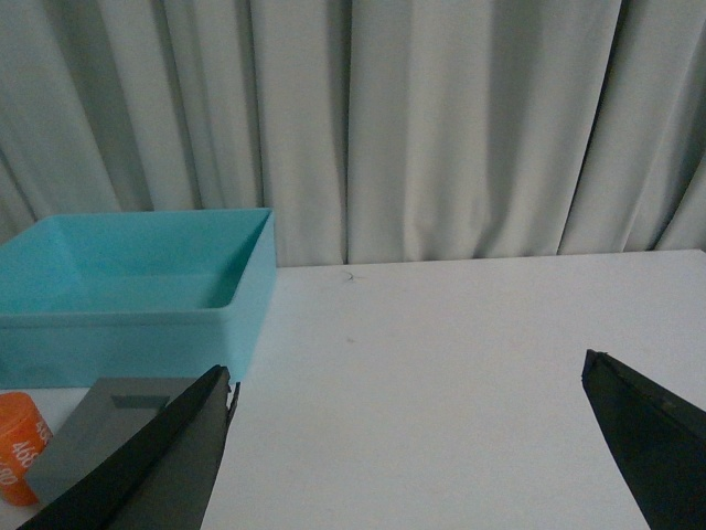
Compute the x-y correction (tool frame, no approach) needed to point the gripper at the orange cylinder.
257 mm to the left, 202 mm down

